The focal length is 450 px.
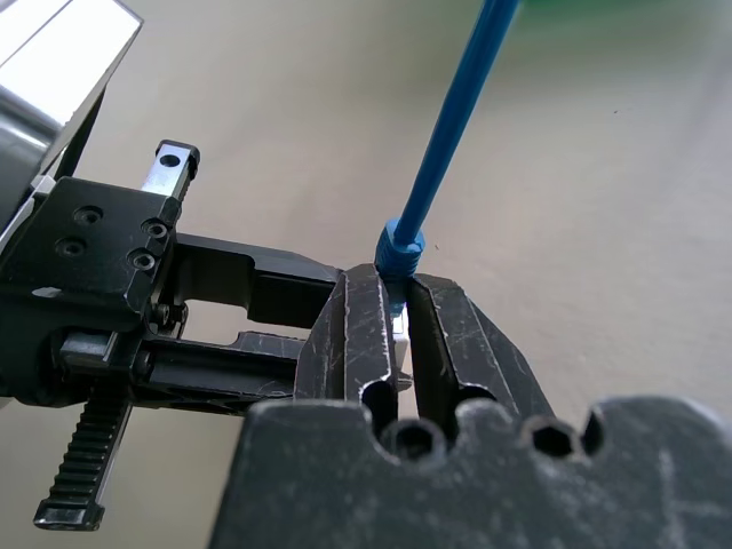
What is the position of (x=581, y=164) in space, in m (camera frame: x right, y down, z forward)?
(0.076, -0.037, 0.153)

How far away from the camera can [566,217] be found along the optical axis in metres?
0.147

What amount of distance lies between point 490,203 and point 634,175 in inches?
1.80

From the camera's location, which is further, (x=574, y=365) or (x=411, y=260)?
(x=574, y=365)

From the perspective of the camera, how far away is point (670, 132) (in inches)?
5.79

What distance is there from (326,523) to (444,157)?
63 millimetres

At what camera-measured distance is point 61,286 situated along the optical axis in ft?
0.277

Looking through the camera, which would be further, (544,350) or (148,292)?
(544,350)

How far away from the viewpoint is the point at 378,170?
0.180m

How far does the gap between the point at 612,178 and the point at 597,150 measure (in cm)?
1.3

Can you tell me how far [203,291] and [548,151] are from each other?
125 millimetres

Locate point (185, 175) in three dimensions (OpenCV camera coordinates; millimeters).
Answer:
(-48, -27, 126)

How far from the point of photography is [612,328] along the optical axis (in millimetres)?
128

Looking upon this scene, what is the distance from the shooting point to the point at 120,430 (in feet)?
0.302

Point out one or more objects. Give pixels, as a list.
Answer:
- blue cable (458,127)

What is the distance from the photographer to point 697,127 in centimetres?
14.5

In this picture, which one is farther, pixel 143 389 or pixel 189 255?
pixel 189 255

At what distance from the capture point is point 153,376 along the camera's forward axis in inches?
3.61
